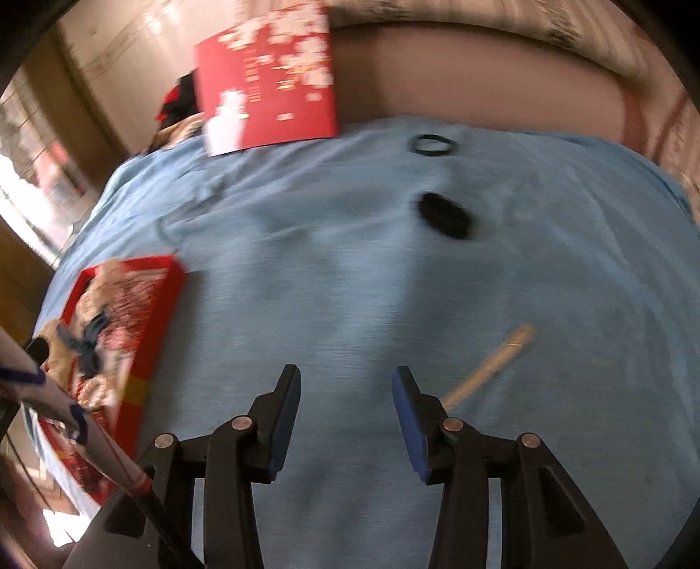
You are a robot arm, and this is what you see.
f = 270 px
### Compute the depth of point column 369, row 166 in camera coordinates.
A) 0.899 m
B) 0.403 m
C) 0.602 m
D) 0.270 m
D

### Does point column 515, row 248 appear closer to the camera than point column 533, row 345 in this picture?
A) No
B) Yes
A

### Work out how far point column 217, row 237 is from the camera's viewpoint.
A) 0.511 m
B) 0.260 m
B

### Depth reading at point column 186, row 447?
A) 0.065 m
B) 0.039 m
A

### Taking depth into account, what's the distance between point column 369, row 166 and point column 428, row 433?
A) 0.095 m
B) 0.162 m
C) 0.274 m
D) 0.056 m
C

